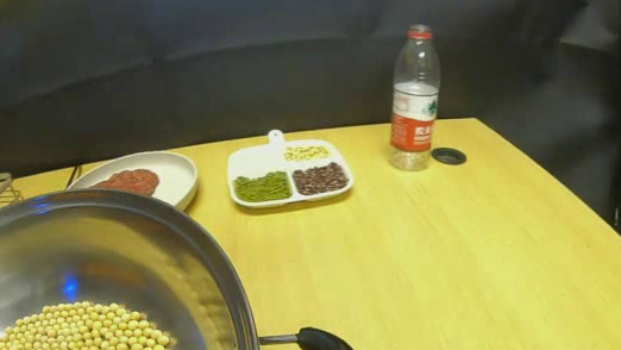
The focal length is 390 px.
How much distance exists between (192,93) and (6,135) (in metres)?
0.370

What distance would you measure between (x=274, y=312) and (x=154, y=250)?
15.9 cm

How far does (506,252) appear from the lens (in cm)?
36.6

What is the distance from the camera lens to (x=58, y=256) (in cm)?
21.7

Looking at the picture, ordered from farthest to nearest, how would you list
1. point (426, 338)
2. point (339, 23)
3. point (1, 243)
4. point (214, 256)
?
point (339, 23) → point (426, 338) → point (1, 243) → point (214, 256)

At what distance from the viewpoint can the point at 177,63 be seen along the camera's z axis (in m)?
0.568

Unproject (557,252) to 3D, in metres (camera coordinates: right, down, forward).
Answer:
(0.280, 0.088, 0.357)

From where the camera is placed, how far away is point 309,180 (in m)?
0.497

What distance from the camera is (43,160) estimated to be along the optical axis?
22.97 inches

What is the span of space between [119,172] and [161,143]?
120 mm

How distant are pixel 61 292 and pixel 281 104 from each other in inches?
19.43

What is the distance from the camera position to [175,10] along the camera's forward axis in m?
0.524

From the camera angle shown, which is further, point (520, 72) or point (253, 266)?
point (520, 72)

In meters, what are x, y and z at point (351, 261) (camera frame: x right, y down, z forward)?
(0.042, 0.098, 0.374)

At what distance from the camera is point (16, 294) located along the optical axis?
0.202m

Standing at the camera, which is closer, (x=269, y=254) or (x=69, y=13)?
(x=269, y=254)

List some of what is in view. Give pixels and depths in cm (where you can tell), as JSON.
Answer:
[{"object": "pot", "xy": [62, 324], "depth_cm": 19.5}, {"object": "wooden table", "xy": [477, 287], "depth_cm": 32.7}, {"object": "water bottle", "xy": [413, 98]}]

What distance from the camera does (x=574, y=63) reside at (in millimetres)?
608
